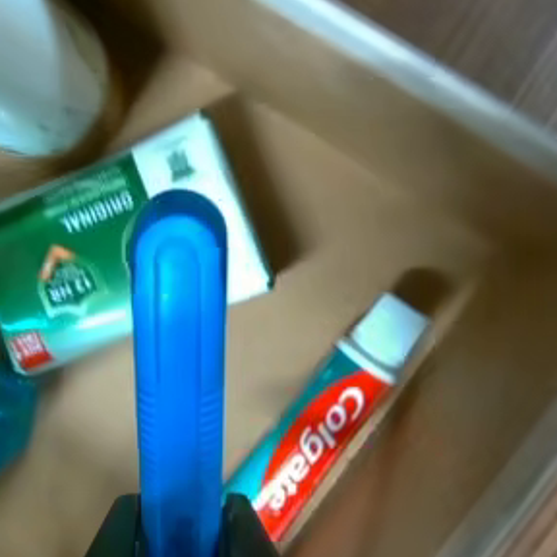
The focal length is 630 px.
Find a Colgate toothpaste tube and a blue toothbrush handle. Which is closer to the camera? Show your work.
Colgate toothpaste tube: pixel (279, 476), depth ≈ 20.6 cm
Blue toothbrush handle: pixel (176, 254), depth ≈ 6.3 cm
Compare the depths: 6.3 < 20.6
Closer to the camera: blue toothbrush handle
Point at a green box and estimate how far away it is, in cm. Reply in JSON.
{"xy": [47, 240], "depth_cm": 19.3}
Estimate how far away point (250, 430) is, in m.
0.216
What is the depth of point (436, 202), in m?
0.191
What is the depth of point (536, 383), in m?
0.121
